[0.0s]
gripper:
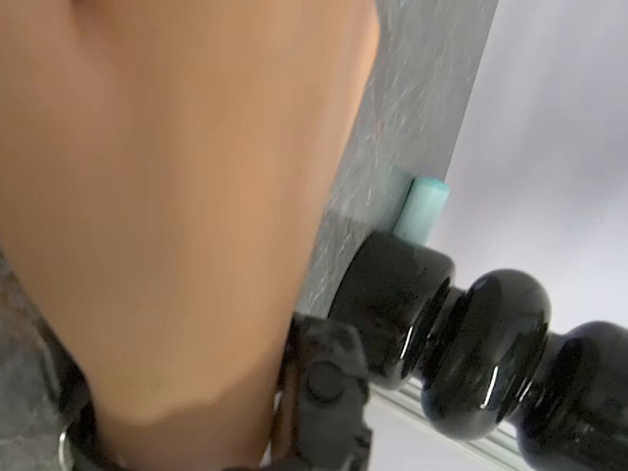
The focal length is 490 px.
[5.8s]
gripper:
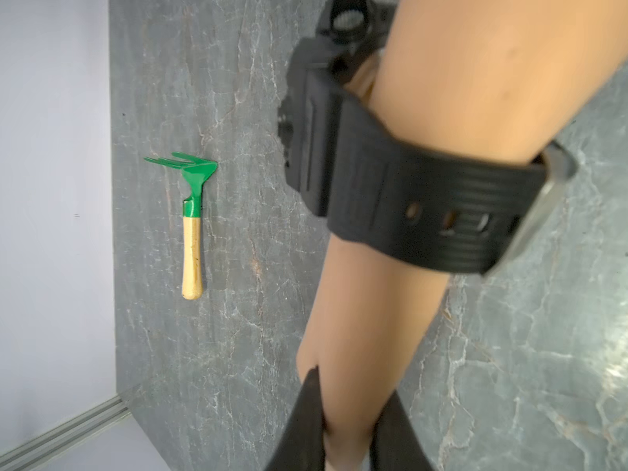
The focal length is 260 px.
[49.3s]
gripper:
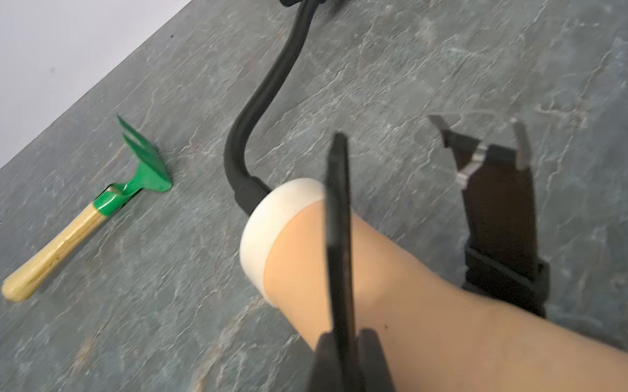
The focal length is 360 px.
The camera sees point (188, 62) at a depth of 38.8 centimeters.
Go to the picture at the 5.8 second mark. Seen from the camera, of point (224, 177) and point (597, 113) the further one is point (224, 177).
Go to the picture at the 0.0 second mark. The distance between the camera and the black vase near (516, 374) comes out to 29.5 centimeters.
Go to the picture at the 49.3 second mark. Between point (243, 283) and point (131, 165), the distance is 19.8 centimeters.
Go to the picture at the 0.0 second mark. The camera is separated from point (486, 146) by 51.0 centimeters.
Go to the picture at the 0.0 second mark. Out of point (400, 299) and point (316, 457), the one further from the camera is point (400, 299).
